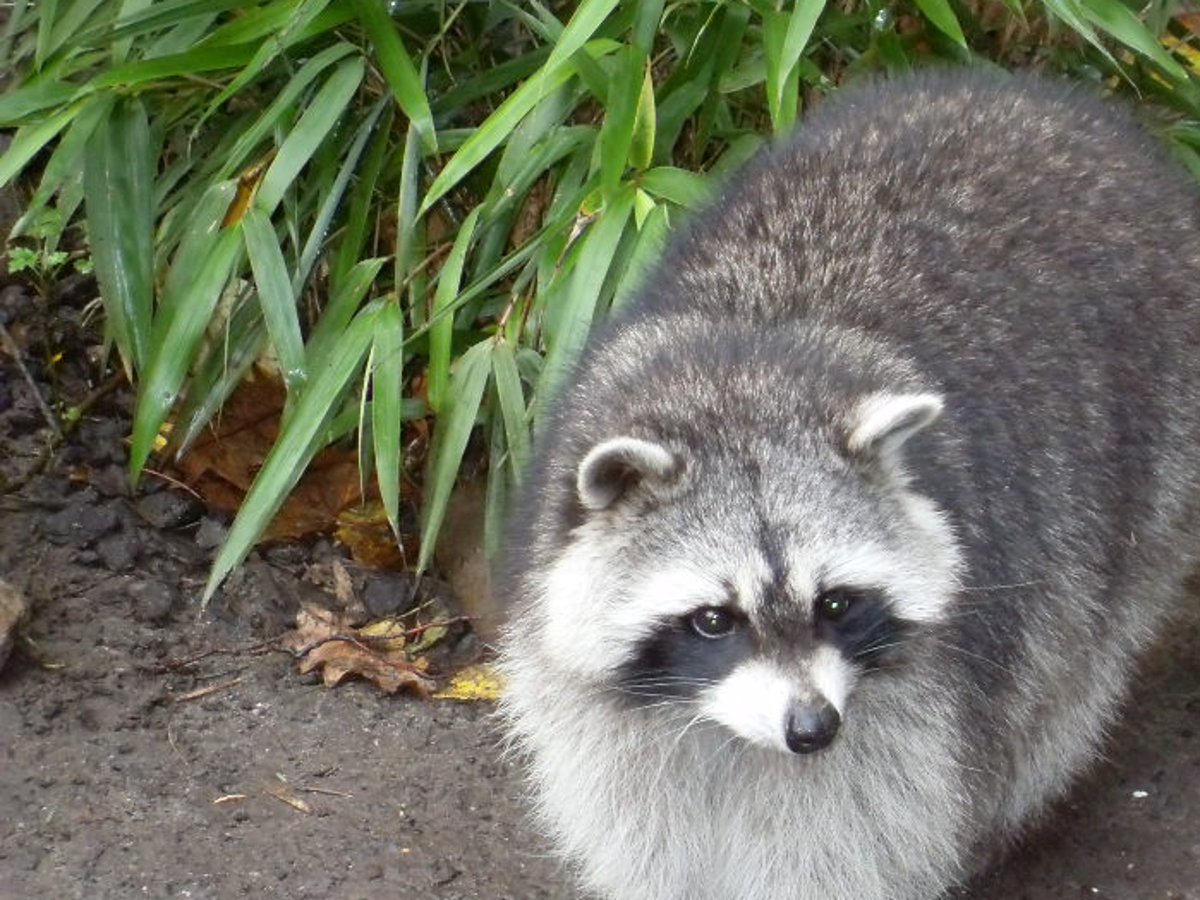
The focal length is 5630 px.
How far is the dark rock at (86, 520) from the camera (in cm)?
261.2
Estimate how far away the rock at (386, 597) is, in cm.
257.1
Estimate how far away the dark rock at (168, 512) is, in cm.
261.9
